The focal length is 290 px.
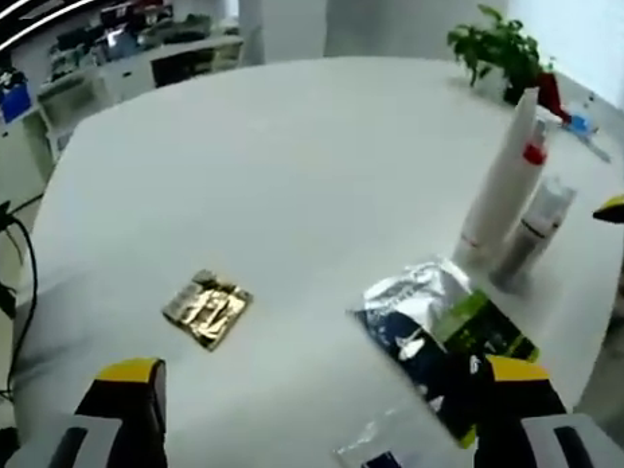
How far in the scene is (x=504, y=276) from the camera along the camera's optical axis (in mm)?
236

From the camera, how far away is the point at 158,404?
7.3 cm

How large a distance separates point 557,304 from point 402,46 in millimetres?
3062

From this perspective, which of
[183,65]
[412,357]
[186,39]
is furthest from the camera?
[183,65]

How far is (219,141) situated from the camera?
0.460 m

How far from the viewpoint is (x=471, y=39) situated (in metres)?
0.715

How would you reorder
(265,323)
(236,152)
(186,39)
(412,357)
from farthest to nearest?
(186,39) > (236,152) > (265,323) > (412,357)

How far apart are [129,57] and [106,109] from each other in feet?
7.463

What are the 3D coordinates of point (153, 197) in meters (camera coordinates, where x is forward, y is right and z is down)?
(0.352, -0.220, -0.051)

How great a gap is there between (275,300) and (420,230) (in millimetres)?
178

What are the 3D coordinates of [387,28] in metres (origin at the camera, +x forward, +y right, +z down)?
(2.414, 0.802, -2.207)

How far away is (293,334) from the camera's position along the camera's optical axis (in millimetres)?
222

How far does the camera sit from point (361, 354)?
0.686 feet

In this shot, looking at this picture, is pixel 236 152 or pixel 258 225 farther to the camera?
pixel 236 152

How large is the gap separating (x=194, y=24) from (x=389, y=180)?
141.35 inches

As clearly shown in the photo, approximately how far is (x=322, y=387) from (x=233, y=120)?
50.8 centimetres

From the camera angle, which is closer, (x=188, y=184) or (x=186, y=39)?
(x=188, y=184)

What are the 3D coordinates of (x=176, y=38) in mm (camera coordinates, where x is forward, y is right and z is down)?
(2156, -1389, -1978)

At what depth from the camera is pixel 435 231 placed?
306mm

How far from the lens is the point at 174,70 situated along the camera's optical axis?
2.283 metres

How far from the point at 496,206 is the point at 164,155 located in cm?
48.6

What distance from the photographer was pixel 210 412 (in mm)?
172

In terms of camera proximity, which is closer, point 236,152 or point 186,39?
point 236,152
